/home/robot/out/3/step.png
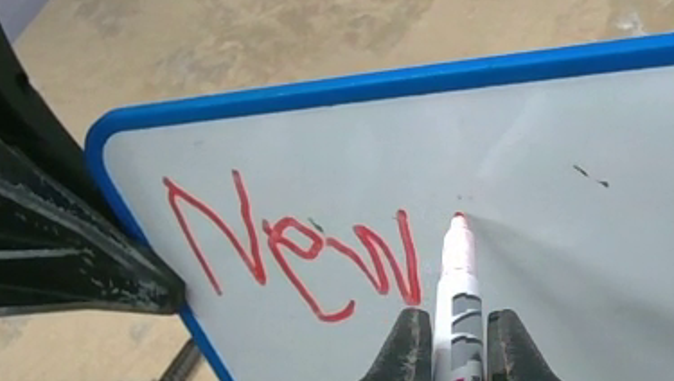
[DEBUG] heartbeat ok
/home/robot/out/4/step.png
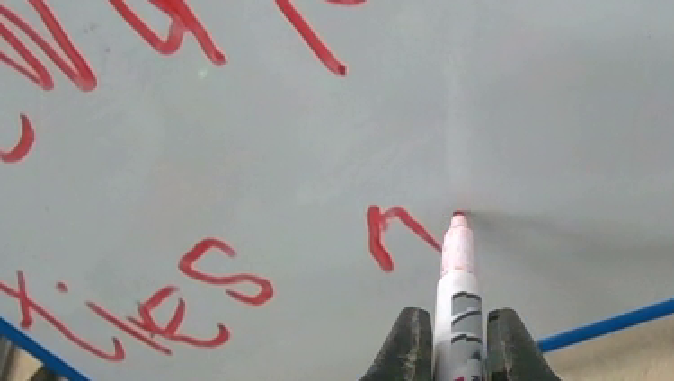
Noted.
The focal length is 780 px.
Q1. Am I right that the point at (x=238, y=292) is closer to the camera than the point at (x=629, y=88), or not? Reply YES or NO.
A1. NO.

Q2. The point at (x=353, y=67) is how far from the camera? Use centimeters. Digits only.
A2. 17.9

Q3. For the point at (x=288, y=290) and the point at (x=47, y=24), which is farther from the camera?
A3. point at (x=288, y=290)

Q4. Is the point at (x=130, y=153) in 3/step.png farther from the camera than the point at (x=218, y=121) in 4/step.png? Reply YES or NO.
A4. YES.

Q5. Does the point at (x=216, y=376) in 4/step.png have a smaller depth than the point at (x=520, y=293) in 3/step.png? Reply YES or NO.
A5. NO.

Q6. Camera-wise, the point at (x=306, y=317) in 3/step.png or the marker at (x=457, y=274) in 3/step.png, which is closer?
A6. marker at (x=457, y=274) in 3/step.png

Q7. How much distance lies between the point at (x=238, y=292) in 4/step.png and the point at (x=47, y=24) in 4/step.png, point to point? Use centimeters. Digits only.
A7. 8.9

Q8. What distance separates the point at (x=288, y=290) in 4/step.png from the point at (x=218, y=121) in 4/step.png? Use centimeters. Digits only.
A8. 6.0

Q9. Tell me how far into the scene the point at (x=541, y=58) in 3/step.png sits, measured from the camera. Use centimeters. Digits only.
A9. 17.3

